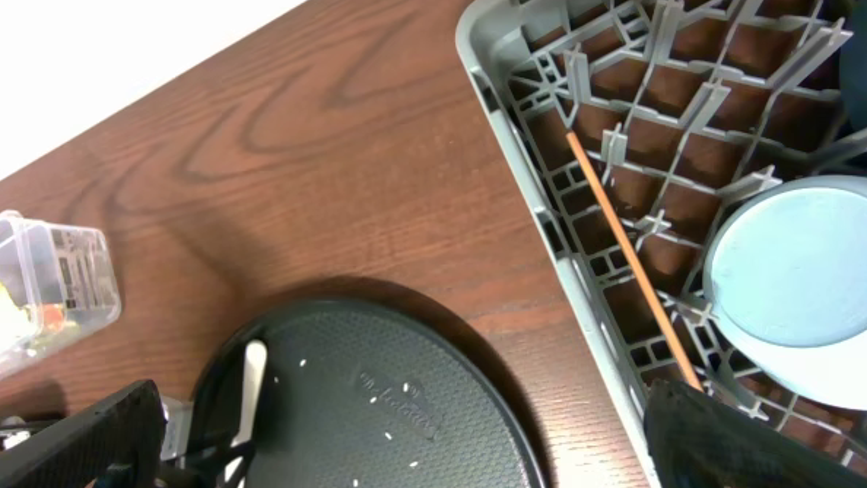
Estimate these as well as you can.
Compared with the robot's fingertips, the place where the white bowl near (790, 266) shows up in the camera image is higher.
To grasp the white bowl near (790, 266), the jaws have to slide right.
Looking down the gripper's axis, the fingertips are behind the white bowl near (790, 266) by 0.133 m.
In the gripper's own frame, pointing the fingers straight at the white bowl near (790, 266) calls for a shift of 0.188 m right and 0.034 m down.
